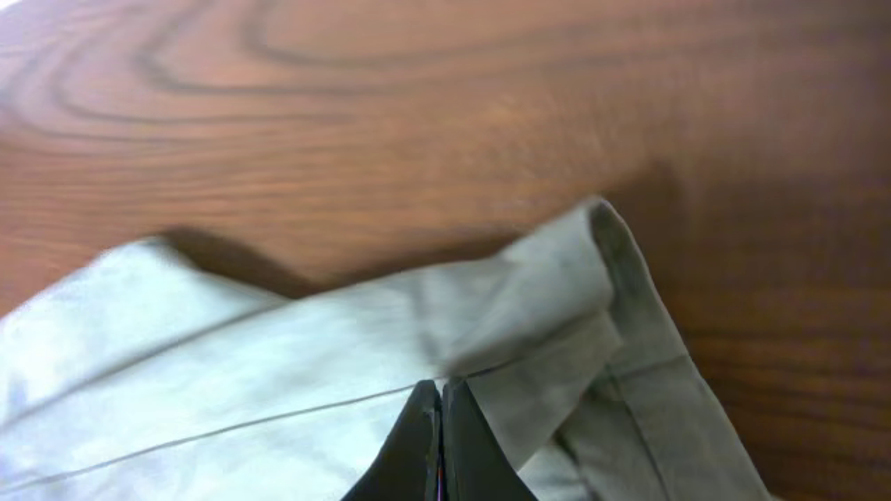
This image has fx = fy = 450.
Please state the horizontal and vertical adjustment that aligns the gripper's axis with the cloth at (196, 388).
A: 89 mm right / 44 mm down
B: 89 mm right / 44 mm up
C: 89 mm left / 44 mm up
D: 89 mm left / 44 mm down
D
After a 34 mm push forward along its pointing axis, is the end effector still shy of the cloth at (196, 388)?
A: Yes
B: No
A
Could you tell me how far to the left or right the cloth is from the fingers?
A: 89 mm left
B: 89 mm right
A
